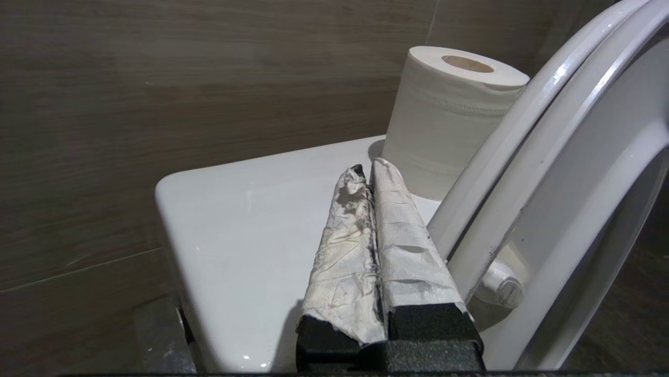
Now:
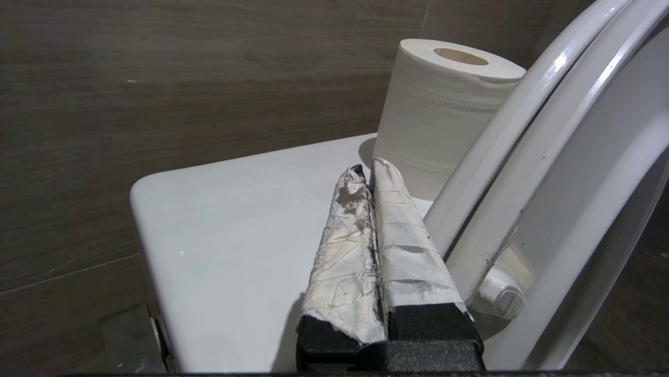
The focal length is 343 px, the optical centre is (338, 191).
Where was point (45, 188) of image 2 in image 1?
[71, 186]
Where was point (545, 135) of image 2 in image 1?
[544, 141]
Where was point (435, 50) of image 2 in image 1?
[442, 57]
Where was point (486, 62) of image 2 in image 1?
[491, 69]
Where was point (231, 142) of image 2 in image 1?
[245, 143]
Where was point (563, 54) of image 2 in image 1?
[564, 65]
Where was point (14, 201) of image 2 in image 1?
[43, 198]
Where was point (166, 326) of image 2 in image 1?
[195, 312]
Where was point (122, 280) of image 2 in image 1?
[139, 274]
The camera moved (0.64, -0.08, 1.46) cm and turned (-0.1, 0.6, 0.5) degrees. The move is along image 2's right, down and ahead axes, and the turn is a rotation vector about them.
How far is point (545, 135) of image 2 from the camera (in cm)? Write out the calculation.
Same point in image 1: (544, 141)
Lens distortion: small
Corrected for the turn = (544, 141) rotated by (0.1, -0.6, -0.5) degrees = (539, 139)
Disparity in x = 539 - 545 = -6 px, too small to triangulate
Estimated depth ≈ 11.7 cm
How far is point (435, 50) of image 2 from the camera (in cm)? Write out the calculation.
Same point in image 1: (442, 57)
Lens distortion: small
Corrected for the turn = (442, 57) rotated by (0.1, -0.6, -0.5) degrees = (437, 56)
Disparity in y = 56 - 50 = 6 px, too small to triangulate
Estimated depth ≈ 27.4 cm
